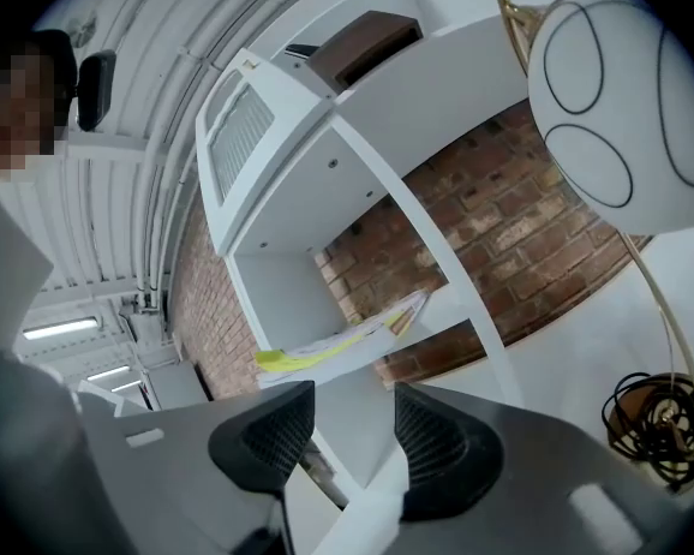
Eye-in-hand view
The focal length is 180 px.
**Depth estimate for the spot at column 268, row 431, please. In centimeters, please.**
6.1

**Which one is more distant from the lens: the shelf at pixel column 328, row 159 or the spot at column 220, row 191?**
spot at column 220, row 191

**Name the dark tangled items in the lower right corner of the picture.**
coiled black cables

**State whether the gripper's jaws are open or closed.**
open

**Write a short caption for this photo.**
A robot gripper reaches toward a white shelving unit against a brick wall.

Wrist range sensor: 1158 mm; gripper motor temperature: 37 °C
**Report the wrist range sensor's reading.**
1158 mm

